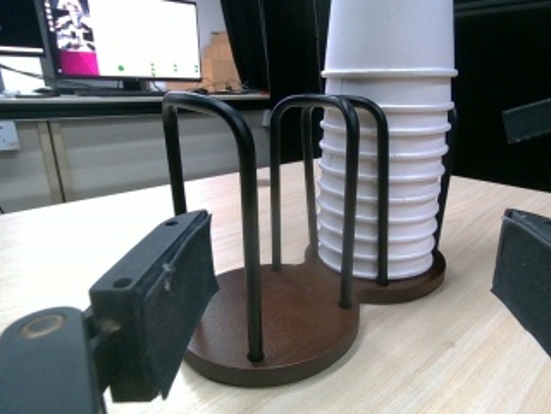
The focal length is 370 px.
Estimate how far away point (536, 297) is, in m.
0.079
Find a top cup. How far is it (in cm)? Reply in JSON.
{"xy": [388, 33], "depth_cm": 20.7}
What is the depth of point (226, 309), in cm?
21.3
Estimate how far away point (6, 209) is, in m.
1.153
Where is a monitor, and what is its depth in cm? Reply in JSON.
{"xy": [128, 40], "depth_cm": 153.3}
